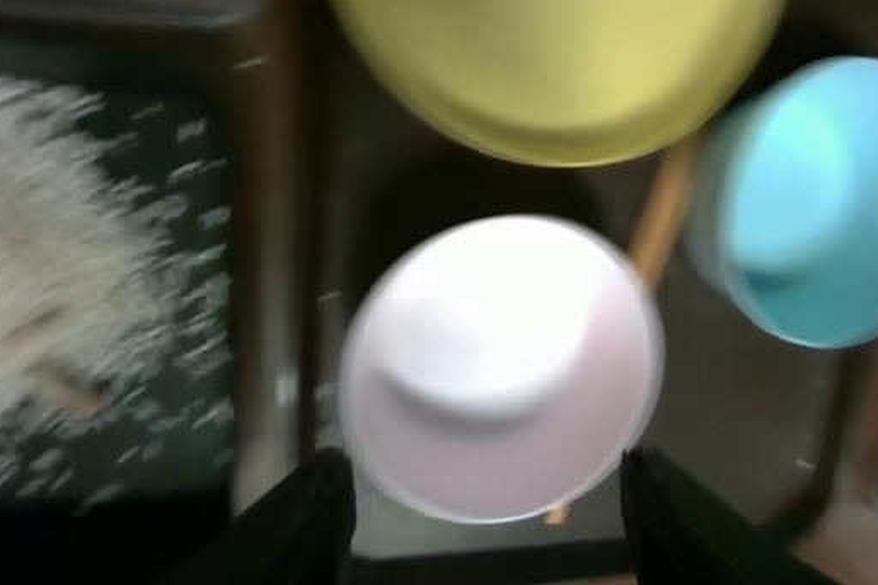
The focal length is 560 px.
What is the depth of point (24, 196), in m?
0.189
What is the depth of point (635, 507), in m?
0.087
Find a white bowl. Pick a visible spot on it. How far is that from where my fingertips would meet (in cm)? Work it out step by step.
Where the fingertips would meet: pixel (477, 475), depth ≈ 9.5 cm
White bowl: pixel (496, 364), depth ≈ 24.9 cm
Ahead = object depth − fingertip depth = 24.9 − 9.5 = 15.4 cm
Right of the fingertips ≈ 0.7 cm
Down from the fingertips ≈ 0.4 cm
Distance = √(ahead² + right² + down²) = √(15.4² + 0.7² + 0.4²) = 15.4 cm
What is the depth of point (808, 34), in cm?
26.0
